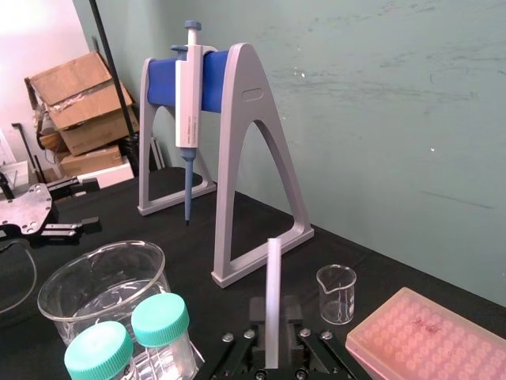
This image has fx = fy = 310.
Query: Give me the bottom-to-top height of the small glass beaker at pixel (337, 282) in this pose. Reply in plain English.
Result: It stands 4.7 centimetres high.
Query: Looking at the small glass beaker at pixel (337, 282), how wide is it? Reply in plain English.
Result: About 3.3 centimetres.
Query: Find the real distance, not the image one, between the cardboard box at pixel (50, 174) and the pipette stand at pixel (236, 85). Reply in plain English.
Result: roughly 243.3 centimetres
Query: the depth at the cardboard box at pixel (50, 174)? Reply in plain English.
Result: About 225.3 centimetres.
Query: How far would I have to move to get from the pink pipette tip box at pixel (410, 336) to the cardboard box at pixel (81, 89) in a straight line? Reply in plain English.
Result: About 177.5 centimetres, straight-line.
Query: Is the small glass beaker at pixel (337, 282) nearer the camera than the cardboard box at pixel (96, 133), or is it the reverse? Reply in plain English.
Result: Pretty sure it's the small glass beaker.
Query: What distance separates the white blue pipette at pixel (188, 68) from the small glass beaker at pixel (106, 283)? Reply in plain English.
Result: It comes to 24.8 centimetres.
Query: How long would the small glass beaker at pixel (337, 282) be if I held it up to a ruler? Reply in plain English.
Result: It's 5.9 centimetres long.
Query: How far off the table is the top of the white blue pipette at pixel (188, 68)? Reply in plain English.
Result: Its top is 28.9 centimetres up.
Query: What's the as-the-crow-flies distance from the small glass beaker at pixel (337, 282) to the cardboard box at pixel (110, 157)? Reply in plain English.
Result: That's roughly 158.3 centimetres.
